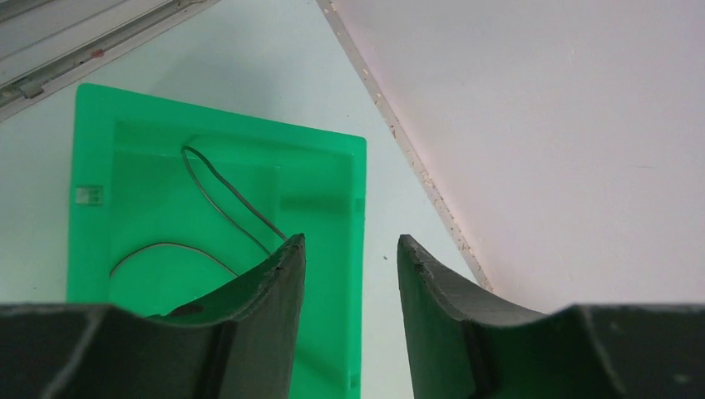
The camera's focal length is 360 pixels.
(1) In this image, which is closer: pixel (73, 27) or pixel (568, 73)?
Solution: pixel (73, 27)
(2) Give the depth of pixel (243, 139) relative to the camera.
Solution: about 6.0 in
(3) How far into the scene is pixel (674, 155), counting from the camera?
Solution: about 8.6 in
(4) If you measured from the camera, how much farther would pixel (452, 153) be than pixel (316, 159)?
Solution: about 5.0 in
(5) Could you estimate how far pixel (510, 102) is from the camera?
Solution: about 10.1 in
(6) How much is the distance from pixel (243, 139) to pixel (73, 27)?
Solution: about 4.6 in
